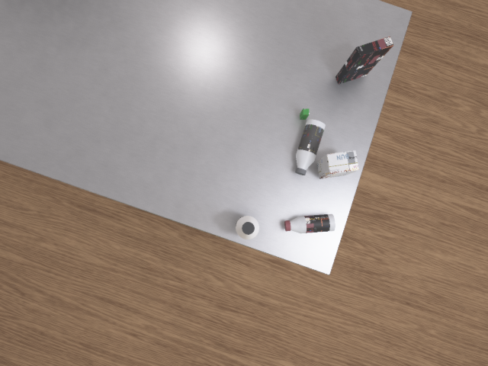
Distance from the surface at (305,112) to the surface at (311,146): 10.0 cm
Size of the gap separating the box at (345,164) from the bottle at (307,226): 10.3 cm
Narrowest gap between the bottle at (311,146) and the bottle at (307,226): 11.4 cm
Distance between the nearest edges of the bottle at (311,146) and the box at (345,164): 1.1 cm
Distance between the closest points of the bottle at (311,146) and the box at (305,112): 0.9 cm
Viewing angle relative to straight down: 6°
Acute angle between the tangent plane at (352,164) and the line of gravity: 90°
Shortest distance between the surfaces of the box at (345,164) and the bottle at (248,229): 22.6 cm
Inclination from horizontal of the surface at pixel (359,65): 90°
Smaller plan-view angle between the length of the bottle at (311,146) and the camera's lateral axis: 72°
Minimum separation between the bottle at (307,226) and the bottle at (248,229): 8.0 cm
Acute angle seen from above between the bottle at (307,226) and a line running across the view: 4°
